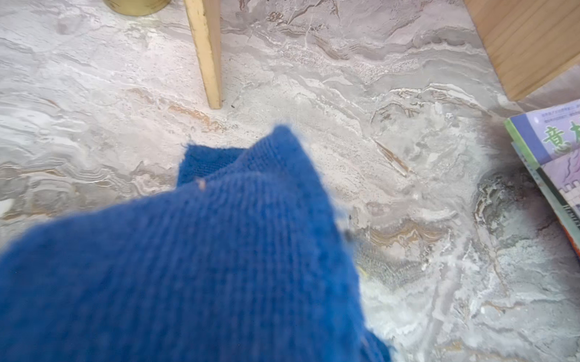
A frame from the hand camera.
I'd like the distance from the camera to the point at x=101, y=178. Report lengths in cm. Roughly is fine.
24 cm
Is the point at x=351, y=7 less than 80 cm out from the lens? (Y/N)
Y
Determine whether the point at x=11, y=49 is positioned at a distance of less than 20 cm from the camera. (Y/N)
N
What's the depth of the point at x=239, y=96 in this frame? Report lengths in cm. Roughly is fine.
30 cm
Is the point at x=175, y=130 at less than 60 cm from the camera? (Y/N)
Y
